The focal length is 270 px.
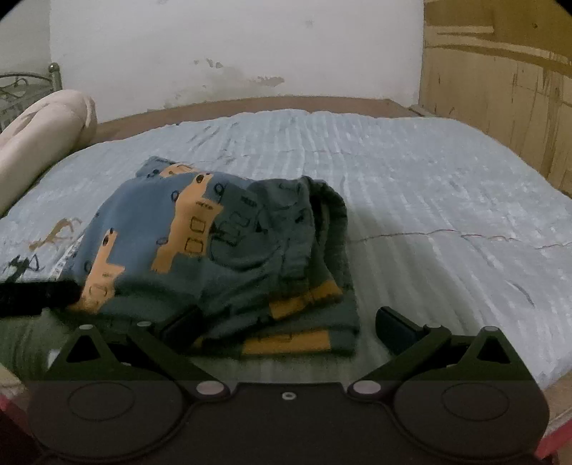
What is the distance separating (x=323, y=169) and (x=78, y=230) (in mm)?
304

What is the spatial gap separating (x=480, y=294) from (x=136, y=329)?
0.640 feet

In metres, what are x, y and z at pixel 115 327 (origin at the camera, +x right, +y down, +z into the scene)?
(-0.103, 0.049, 0.127)

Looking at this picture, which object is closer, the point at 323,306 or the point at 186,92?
the point at 323,306

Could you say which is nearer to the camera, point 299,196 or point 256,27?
point 299,196

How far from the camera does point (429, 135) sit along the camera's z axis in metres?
0.458

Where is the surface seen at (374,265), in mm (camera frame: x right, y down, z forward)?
(58, 14, 177)

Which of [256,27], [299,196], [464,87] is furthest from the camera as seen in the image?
[256,27]

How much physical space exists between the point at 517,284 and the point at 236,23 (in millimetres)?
1552

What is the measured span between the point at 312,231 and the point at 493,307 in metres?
0.131

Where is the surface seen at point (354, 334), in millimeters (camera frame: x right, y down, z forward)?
(34, 47, 132)

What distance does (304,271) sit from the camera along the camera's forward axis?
0.141 m

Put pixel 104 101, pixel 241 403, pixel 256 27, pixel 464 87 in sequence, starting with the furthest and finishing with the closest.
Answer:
pixel 104 101
pixel 256 27
pixel 464 87
pixel 241 403

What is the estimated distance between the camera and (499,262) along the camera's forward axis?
17.2cm

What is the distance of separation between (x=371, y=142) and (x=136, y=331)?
433mm

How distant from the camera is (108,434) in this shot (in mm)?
32

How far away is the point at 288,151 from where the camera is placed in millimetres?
375

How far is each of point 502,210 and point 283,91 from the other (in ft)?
4.371

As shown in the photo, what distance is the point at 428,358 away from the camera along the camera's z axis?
6.8 centimetres

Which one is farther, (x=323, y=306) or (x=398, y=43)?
(x=398, y=43)

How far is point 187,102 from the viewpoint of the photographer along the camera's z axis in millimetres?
1309

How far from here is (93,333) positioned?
0.070 metres

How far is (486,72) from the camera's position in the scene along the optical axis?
614 mm
